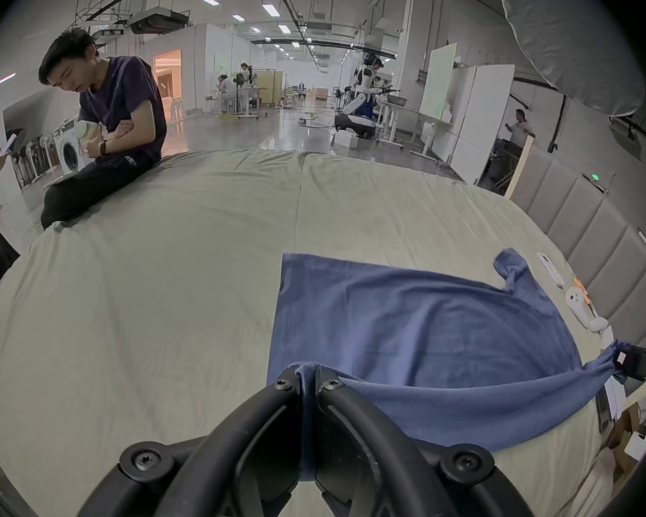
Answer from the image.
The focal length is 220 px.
Of the two, the surface at x=206, y=137 and the surface at x=144, y=360, the farther is the surface at x=206, y=137.
A straight line from the surface at x=144, y=360 to the surface at x=420, y=248 would be 20 inches long.
From the lens, the surface at x=146, y=428 is about 5 inches away.
In camera coordinates, the surface at x=159, y=290 has a depth of 11 inches.
The distance between the lens and the surface at x=371, y=118 is 139 inches.
Between the surface at x=135, y=372 and the surface at x=420, y=248, the one that lies farther from the camera is the surface at x=420, y=248.
Measured in 3D, the distance from the surface at x=135, y=372 to the surface at x=159, y=290 is 5 inches.
